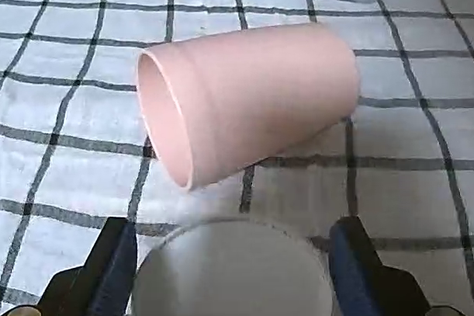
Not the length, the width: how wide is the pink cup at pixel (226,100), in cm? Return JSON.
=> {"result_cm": 6.4}
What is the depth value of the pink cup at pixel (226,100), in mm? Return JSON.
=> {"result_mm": 213}
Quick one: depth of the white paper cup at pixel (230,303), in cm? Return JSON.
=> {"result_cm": 10.7}
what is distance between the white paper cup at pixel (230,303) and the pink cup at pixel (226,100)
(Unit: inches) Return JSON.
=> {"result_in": 4.6}
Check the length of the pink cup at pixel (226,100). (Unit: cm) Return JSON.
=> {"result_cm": 11.9}
